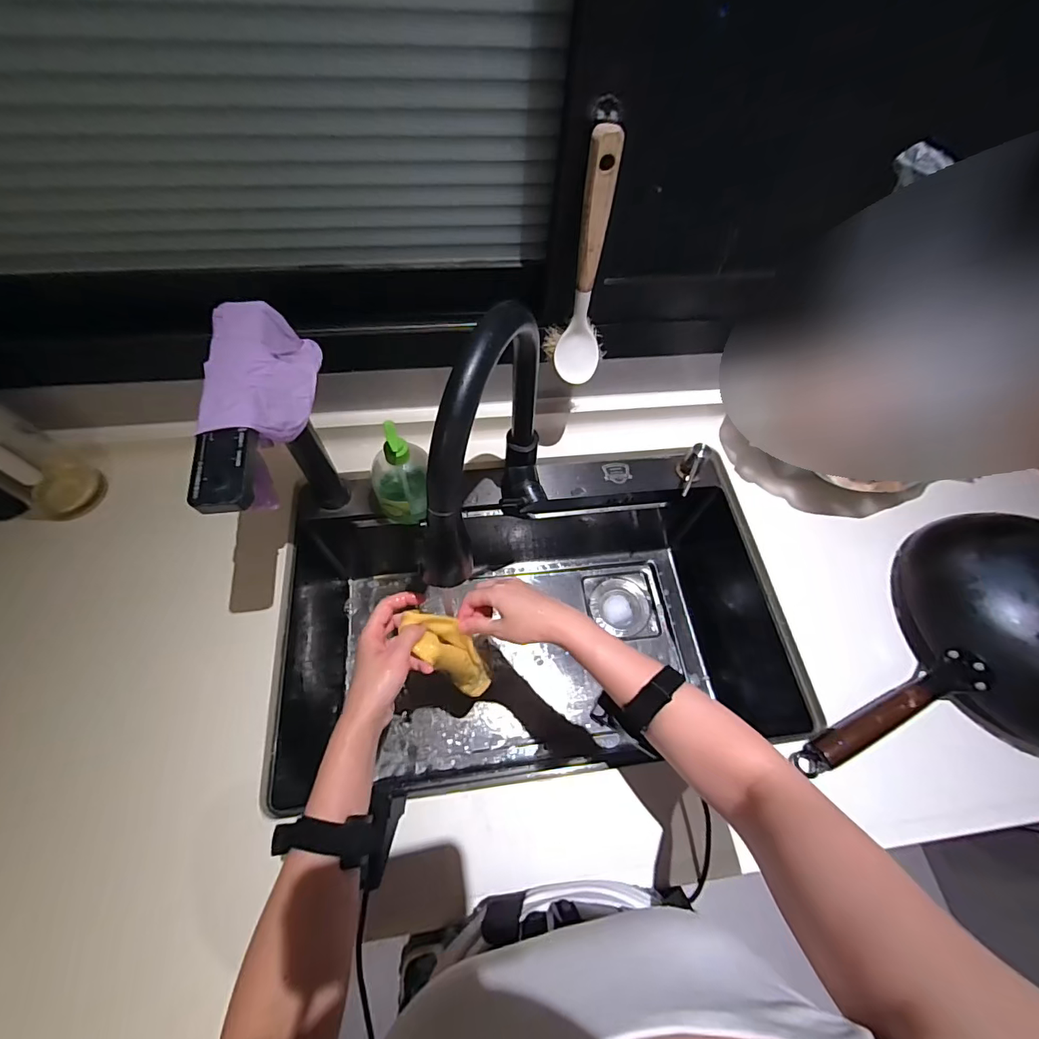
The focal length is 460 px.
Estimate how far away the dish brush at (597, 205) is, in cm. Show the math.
Edges: (600, 121), (571, 385)
True size across the view ≈ 27.9 cm
Apparent size = √((600 - 571)² + (385 - 121)²) = 266 px
Depth = focal length · true size / apparent size = 460 · 27.9 / 266 = 48.2 cm
